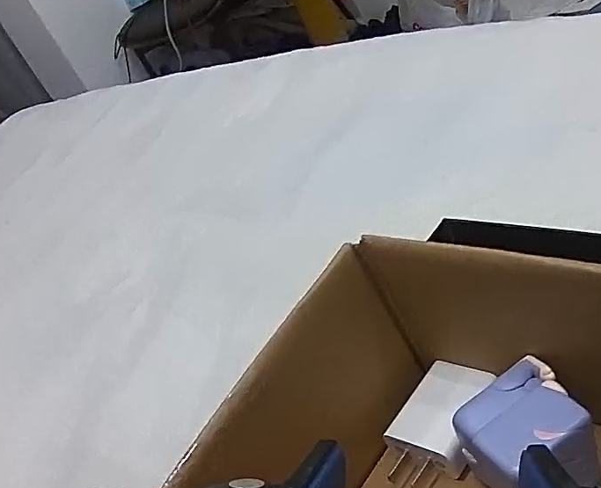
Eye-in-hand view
The camera is separated from the spot at [192, 28] by 158.0 cm.
The camera is separated from the spot at [376, 259] by 27.9 cm.
The camera is separated from the spot at [304, 89] by 71.1 cm.
The camera is separated from the spot at [111, 130] by 94.2 cm.
The camera is separated from the spot at [517, 309] by 24.5 cm.
The camera is separated from the spot at [394, 377] by 30.4 cm.
The direct distance between the spot at [304, 89] and the spot at [517, 309] works out to 51.3 cm.
